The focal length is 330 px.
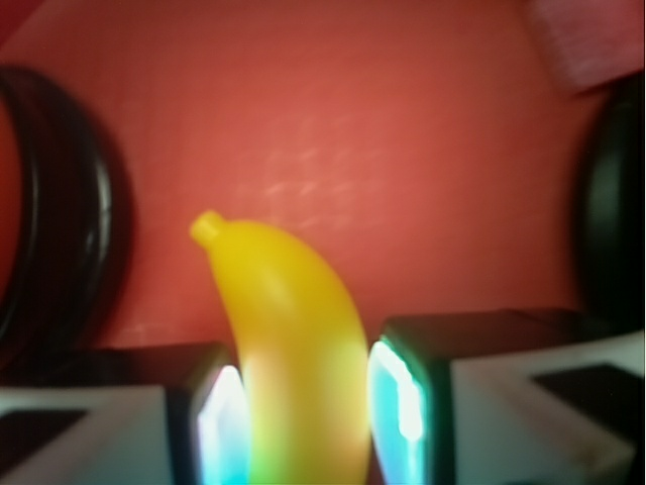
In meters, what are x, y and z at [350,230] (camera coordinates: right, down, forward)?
(0.011, -0.004, 0.087)

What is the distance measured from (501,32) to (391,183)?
0.054 meters

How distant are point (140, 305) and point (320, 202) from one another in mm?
55

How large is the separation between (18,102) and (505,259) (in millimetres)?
125

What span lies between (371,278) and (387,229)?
13mm

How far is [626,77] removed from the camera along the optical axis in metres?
0.077

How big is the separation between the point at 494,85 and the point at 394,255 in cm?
5.4

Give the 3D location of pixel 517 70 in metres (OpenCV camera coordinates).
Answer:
(0.058, -0.048, 0.086)

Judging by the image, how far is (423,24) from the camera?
0.289 feet

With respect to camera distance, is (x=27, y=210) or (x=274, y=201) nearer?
(x=27, y=210)

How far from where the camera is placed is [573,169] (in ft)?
0.268

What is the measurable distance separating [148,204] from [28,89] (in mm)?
41

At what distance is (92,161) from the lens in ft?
0.251

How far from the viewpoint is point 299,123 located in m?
0.088

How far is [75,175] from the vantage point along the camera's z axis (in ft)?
0.237

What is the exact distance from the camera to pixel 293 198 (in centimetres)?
8.7

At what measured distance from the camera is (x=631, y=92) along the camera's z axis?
0.073 meters

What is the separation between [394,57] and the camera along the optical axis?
3.47 inches

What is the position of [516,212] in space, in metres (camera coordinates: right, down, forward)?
(0.055, -0.009, 0.085)

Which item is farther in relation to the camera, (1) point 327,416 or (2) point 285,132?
(2) point 285,132

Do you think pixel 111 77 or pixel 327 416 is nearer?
pixel 327 416
